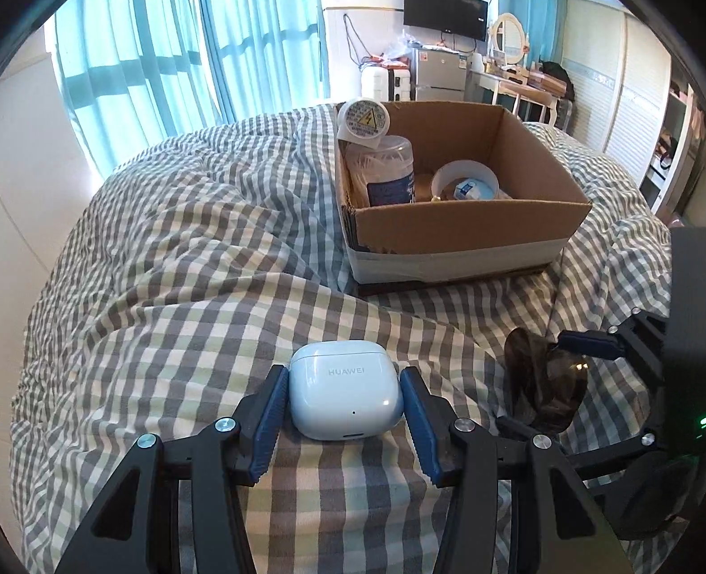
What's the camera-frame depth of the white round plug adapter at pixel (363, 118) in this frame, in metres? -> Somewhere near 0.188 m.
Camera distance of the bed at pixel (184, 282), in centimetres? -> 15.5 cm from the camera.
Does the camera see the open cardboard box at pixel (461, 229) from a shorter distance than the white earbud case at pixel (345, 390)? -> No
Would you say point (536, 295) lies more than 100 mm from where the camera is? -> Yes
